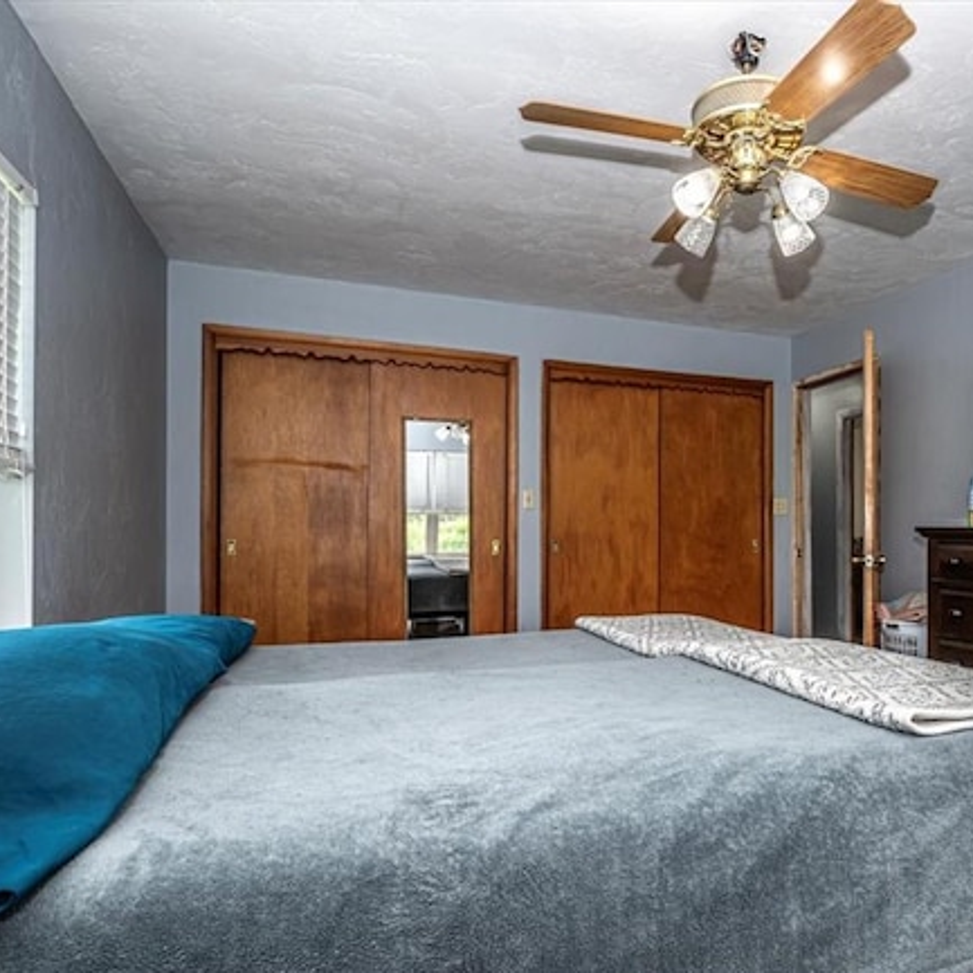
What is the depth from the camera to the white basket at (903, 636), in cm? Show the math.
Opposite edges: (879, 637), (927, 637)
Actual size across the view: about 22.4 cm
Size in the image = 927 - 879 = 48 px
Focal length: about 770 px
Depth = focal length * actual size / size in the image = 770 * 22.4 / 48 = 359.3 cm
